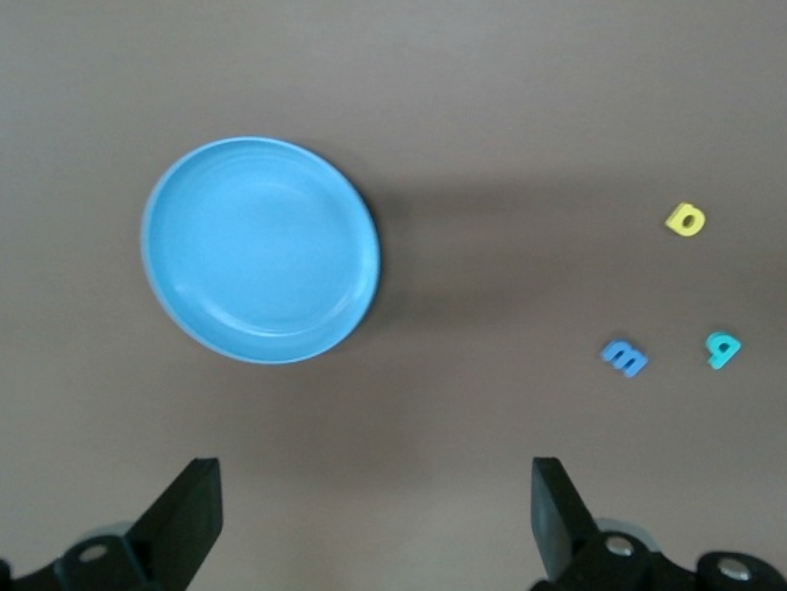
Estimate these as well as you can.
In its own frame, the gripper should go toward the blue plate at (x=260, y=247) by 12.0 cm to the left and 5.6 cm up.
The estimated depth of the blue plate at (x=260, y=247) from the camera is 45.6 cm.
